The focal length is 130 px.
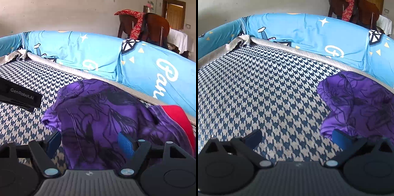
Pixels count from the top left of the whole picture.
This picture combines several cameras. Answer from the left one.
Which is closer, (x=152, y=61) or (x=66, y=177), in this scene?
(x=66, y=177)

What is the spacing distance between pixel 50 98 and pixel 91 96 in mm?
189

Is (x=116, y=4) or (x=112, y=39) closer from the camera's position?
(x=112, y=39)

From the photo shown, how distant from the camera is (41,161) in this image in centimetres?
5.9

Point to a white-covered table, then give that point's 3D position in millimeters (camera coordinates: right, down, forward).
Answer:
[178,40], at (1095, -784, 1379)

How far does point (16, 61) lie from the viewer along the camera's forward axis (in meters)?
0.634

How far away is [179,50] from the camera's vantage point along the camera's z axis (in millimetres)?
1418

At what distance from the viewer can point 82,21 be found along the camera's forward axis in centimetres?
137.2

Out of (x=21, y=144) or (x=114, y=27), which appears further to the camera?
(x=114, y=27)

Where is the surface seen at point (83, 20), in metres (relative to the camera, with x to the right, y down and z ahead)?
(-0.158, -0.951, 1.377)

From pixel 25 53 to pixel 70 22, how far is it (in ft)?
2.913

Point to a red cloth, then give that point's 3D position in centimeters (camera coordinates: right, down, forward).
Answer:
[138,23], at (47.9, -87.0, 127.2)

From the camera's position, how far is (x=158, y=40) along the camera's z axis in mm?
1223

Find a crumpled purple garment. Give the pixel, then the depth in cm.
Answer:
(102, 121), 19.0 cm

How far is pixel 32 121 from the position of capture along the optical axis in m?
0.289

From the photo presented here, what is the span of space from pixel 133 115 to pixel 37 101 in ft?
0.459

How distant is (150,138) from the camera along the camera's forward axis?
17.3 centimetres

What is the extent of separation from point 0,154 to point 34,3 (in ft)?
4.714

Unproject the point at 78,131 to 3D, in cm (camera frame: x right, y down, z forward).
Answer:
(-2.6, 4.4, 16.7)

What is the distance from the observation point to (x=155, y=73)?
1.274 feet
